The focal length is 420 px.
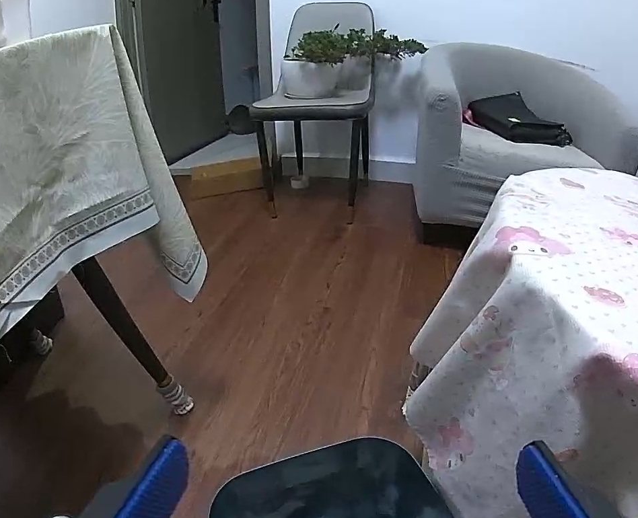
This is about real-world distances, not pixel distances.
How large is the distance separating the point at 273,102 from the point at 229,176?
486mm

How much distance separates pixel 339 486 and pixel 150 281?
995 millimetres

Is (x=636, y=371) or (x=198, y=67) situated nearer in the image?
(x=636, y=371)

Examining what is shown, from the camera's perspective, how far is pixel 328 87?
1430mm

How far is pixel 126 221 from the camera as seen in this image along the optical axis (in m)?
0.495

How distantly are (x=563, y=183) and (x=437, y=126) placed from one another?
74.3 centimetres

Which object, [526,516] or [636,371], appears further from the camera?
[526,516]

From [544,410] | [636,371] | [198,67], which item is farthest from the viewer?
[198,67]

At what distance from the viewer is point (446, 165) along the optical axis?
3.736 feet

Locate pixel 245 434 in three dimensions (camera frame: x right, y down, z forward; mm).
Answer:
(-148, 337, 743)

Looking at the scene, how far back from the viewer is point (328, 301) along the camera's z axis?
110.2 centimetres

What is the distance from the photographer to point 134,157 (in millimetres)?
489

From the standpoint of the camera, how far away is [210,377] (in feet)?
2.887

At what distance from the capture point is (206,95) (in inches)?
102.64

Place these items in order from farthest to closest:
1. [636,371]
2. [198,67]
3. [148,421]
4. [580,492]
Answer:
[198,67] → [148,421] → [636,371] → [580,492]

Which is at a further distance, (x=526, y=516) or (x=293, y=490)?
(x=293, y=490)

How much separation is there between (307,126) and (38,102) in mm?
1570

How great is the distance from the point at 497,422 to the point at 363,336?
71.5 cm

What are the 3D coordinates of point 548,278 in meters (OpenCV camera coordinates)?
(0.146, 0.008, 0.236)

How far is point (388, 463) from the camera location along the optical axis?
412 mm

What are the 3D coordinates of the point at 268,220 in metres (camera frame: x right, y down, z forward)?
(-0.188, -0.145, 1.544)

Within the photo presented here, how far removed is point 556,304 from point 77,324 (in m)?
1.227

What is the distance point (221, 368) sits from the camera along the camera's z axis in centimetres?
90.1
